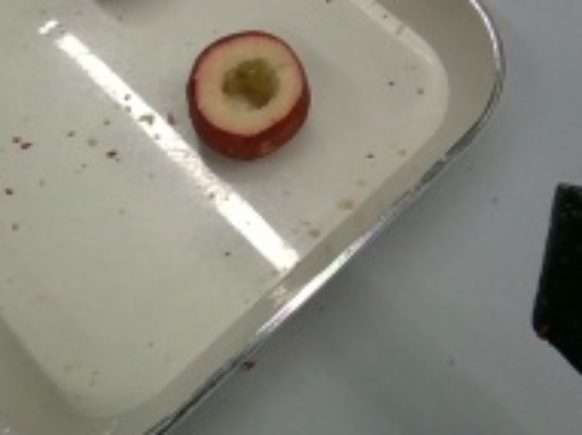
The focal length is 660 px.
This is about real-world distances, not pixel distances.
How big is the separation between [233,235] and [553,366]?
0.078 meters

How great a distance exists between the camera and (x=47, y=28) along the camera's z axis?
0.180 meters

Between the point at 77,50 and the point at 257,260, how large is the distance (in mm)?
78

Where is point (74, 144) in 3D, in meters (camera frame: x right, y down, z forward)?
(-0.057, -0.019, 0.169)

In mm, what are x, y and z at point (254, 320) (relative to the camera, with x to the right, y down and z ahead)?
(-9, 23, 149)

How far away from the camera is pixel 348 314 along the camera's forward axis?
163 mm

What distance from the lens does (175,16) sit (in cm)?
18.2

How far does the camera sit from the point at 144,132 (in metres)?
0.171

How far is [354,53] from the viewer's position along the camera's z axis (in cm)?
18.0

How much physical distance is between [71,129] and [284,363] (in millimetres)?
82

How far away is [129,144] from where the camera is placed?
0.557ft

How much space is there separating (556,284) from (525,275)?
0.072m

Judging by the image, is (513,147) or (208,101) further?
(513,147)

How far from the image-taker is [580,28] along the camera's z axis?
0.187m

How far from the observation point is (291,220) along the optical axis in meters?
0.166

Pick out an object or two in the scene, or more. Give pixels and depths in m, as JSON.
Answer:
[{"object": "tray", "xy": [53, 217], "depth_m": 0.164}]
